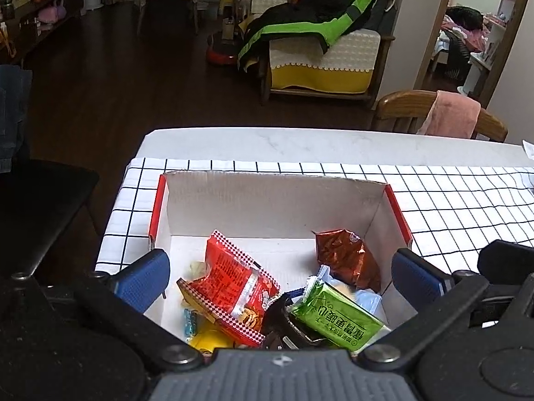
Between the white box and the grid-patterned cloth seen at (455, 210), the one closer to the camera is the white box.
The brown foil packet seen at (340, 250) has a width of 5.5 cm.
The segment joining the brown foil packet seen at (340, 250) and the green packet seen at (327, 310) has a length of 9.7 cm.
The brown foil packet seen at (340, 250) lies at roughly 40.9 cm from the camera.
